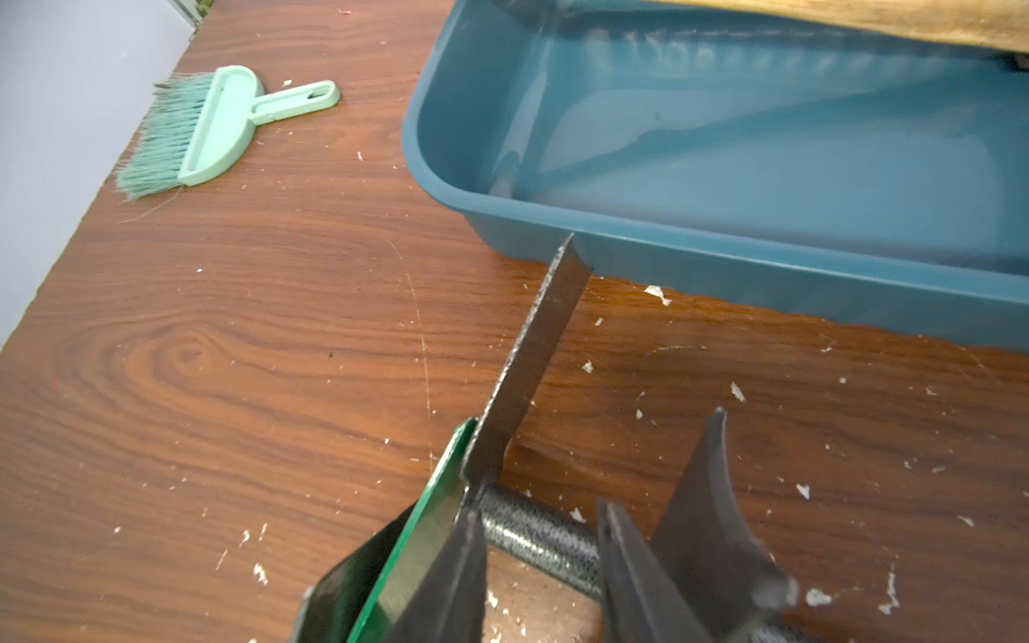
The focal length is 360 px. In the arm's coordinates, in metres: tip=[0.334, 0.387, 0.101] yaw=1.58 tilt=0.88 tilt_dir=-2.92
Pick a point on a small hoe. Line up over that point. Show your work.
Small hoe: at (534, 535)
Spot straight below the gripper: (580, 515)
Error right in the image ≈ -0.018 m
Error up in the image ≈ -0.007 m
Image right, in the arm's axes = (cos(yaw), sin(yaw)) = (cos(1.58), sin(1.58)) = (-0.009, 1.000)
Image up, in the arm's axes = (-sin(yaw), cos(yaw)) = (-1.000, -0.009)
Move = error right × image right + error up × image up = -0.018 × (-0.009, 1.000) + (-0.007) × (-1.000, -0.009) = (0.007, -0.018) m
Target = tip + move = (0.334, 0.387) + (0.007, -0.018) = (0.341, 0.369) m
Distance to move = √(0.007² + (-0.018)²) = 0.019 m
Lined up before the move (within 0.02 m)? 0.019 < 0.02, so yes
